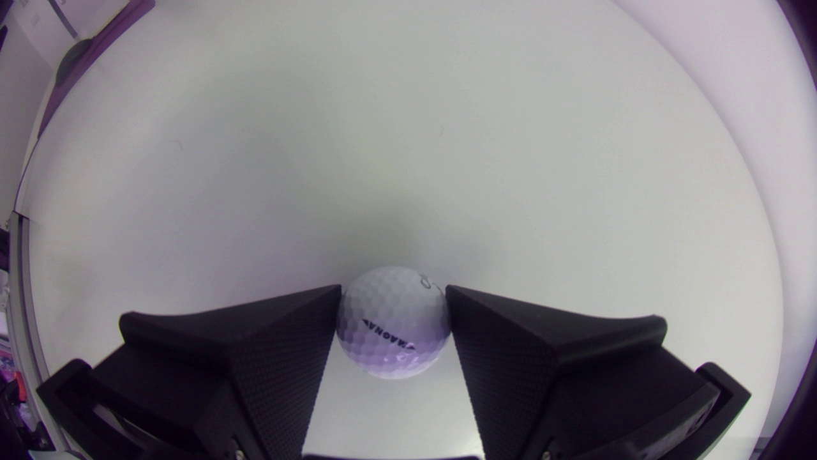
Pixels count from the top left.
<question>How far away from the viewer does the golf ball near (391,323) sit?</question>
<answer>Its depth is about 10.9 cm.</answer>
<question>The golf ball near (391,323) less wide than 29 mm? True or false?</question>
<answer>false</answer>
